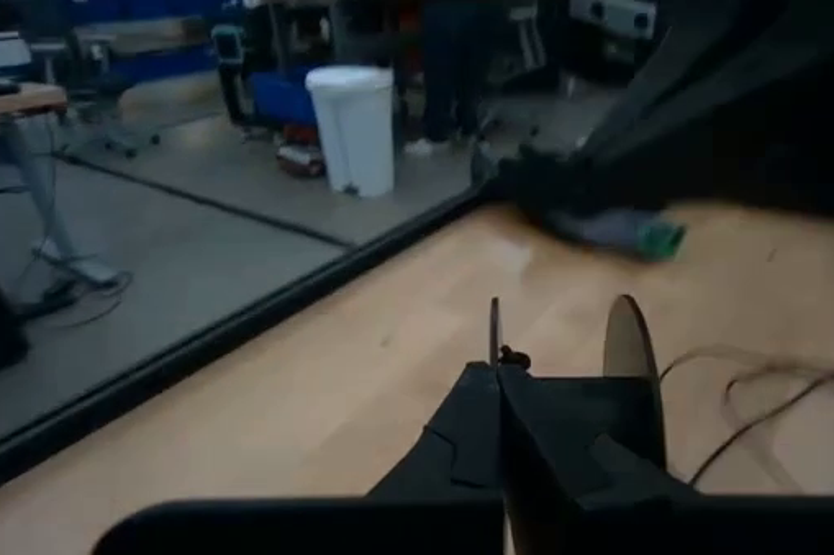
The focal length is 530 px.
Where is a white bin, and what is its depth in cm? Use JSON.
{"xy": [349, 89], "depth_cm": 246.2}
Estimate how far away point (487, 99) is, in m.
3.527
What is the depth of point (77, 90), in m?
3.474
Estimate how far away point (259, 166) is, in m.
3.334
